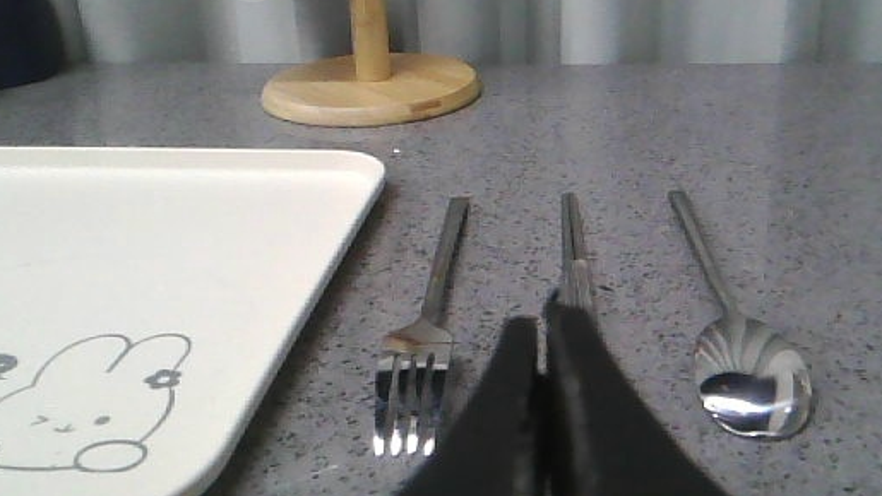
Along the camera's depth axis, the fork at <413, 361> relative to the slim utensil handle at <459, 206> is closer.
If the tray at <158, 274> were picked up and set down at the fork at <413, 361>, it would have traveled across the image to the right.
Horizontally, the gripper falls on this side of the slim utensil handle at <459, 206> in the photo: right
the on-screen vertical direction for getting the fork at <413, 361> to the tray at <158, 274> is up
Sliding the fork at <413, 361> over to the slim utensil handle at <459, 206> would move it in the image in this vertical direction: up.
